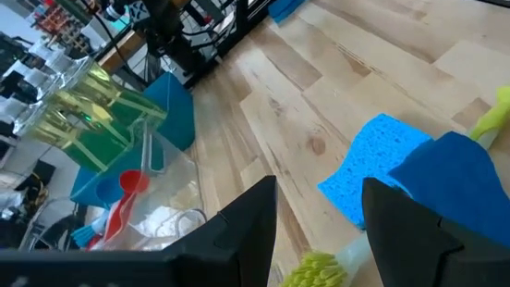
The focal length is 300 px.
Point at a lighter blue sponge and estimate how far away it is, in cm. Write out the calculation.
Pixel: (386, 139)
Opposite edges: (339, 209), (403, 123)
Span in the image = √((403 − 339)² + (209 − 123)²) = 107 px
True span ≈ 10.4 cm
Distance = focal length × true span ÷ span in the image = 300 × 10.4 ÷ 107 = 29.2 cm
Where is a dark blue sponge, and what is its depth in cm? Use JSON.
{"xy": [446, 174], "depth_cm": 22.2}
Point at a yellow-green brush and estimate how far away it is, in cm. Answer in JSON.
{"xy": [317, 284], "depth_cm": 21.3}
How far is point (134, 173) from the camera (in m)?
0.346
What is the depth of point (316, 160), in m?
0.351
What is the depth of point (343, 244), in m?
0.276
